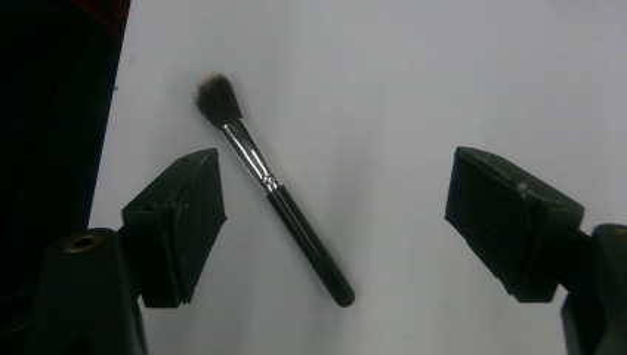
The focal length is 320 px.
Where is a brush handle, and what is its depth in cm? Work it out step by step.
Location: (321, 261)
Opposite edges: (273, 190), (350, 304)
Span in the image = √((350 − 273)² + (304 − 190)²) = 138 px
Actual span ≈ 7.2 cm
Depth = focal length × actual span / span in the image = 320 × 7.2 / 138 = 16.7 cm
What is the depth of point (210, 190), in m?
0.094
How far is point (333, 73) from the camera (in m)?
0.195
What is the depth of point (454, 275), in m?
0.179
